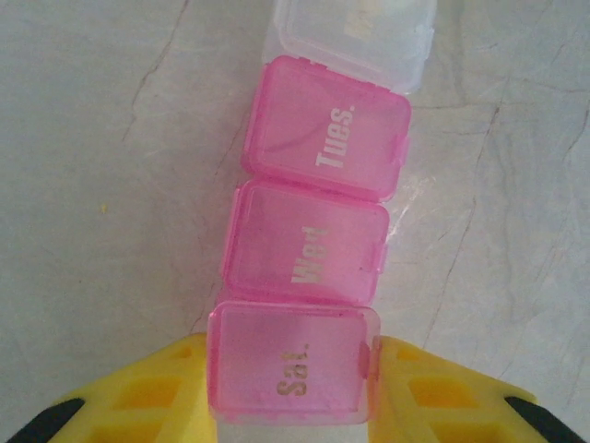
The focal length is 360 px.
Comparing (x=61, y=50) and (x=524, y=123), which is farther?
(x=524, y=123)

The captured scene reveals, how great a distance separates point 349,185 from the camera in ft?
0.29

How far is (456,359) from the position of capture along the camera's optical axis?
0.467 ft

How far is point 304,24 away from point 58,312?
9.2 centimetres

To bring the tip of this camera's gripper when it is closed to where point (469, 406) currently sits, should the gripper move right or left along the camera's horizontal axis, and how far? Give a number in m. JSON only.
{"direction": "right", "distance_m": 0.029}

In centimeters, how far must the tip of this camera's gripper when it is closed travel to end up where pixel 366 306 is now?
2.3

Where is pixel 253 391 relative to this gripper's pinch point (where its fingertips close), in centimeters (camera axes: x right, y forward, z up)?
(-0.9, -1.4, -0.2)

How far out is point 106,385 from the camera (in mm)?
66

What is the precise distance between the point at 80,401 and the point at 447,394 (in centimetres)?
6.5

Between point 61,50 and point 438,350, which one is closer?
point 61,50

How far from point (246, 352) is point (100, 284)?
44 mm

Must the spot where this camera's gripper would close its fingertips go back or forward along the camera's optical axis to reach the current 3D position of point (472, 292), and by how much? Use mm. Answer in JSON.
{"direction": "forward", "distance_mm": 49}

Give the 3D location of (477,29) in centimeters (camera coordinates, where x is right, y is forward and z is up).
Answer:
(6.8, 13.0, 7.0)

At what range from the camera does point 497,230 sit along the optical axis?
0.470 ft

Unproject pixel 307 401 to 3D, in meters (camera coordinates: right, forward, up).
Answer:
(0.004, 0.080, -0.040)

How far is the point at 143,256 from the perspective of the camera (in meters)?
0.10

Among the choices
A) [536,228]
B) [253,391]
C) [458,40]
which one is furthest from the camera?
[536,228]

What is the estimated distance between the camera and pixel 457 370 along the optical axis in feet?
0.23

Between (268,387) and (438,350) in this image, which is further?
(438,350)

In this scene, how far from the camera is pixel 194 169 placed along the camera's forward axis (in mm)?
99

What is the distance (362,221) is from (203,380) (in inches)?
2.03

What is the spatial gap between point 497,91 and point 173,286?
0.14 metres

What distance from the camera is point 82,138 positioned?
0.09 m

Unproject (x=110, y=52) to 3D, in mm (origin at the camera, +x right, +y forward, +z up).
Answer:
(-45, 89, 42)

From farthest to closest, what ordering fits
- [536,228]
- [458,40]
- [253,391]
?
[536,228], [458,40], [253,391]

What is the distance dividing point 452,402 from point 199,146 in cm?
8.3

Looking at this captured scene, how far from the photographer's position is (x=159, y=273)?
9.9cm
